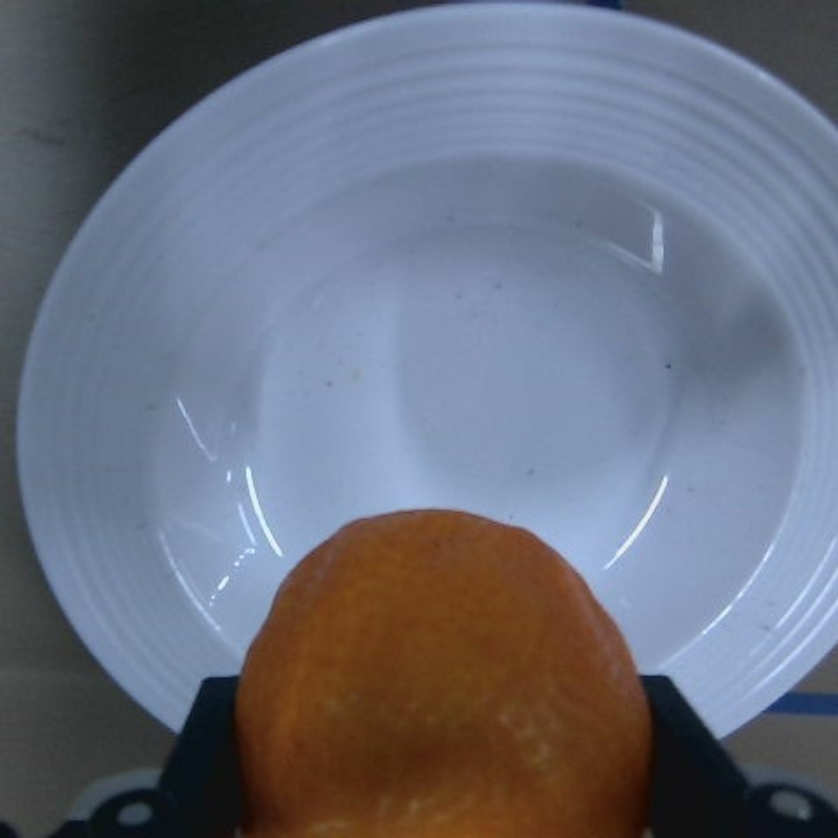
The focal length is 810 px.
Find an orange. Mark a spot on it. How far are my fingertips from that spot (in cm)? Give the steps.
Where the fingertips would meet: at (430, 712), depth ~ 16.0 cm
Orange: at (439, 681), depth ~ 12.6 cm
Ahead = object depth - fingertip depth = 12.6 - 16.0 = -3.4 cm
Right of the fingertips ~ -0.1 cm
Down from the fingertips ~ -1.7 cm
Distance = sqrt(ahead**2 + right**2 + down**2) = sqrt((-3.4)**2 + (-0.1)**2 + (-1.7)**2) = 3.8 cm
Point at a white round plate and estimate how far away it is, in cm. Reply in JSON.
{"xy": [535, 266], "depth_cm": 20.5}
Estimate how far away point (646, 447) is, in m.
0.231
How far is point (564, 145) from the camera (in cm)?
17.2
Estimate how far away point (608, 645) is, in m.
0.139
